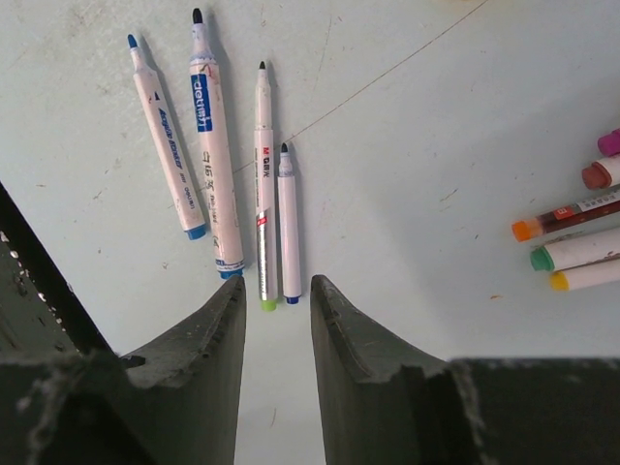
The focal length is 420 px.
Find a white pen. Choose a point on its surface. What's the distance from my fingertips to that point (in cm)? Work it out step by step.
Where the fingertips would meet: at (276, 283), depth: about 14.9 cm
White pen: at (145, 77), depth: about 21.6 cm
Ahead = object depth - fingertip depth = 21.6 - 14.9 = 6.7 cm
Right of the fingertips: about -6.8 cm
Down from the fingertips: about -9.9 cm
Total distance = sqrt(ahead^2 + right^2 + down^2) = sqrt(6.7^2 + (-6.8)^2 + (-9.9)^2) = 13.8 cm
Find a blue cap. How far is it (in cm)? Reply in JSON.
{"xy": [197, 232], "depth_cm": 23.4}
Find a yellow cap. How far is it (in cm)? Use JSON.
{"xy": [558, 283], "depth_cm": 20.0}
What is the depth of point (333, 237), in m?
0.226
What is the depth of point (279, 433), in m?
0.269
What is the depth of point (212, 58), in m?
0.206
